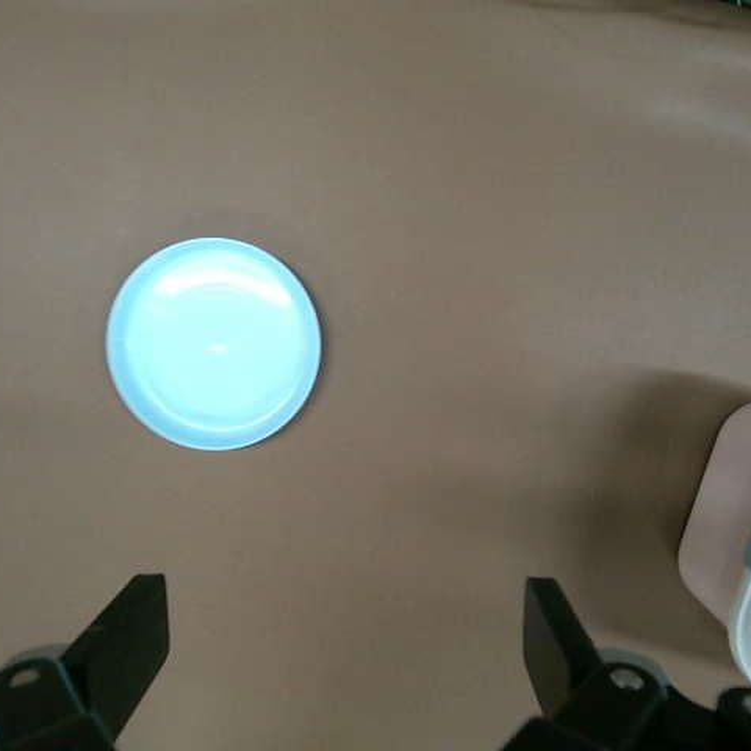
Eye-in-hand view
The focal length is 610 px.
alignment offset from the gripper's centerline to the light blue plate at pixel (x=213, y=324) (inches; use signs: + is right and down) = -5.6, -3.1
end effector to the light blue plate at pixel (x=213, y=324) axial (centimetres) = 38.4
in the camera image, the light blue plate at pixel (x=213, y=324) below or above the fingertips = above
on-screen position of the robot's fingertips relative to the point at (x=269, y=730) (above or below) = above
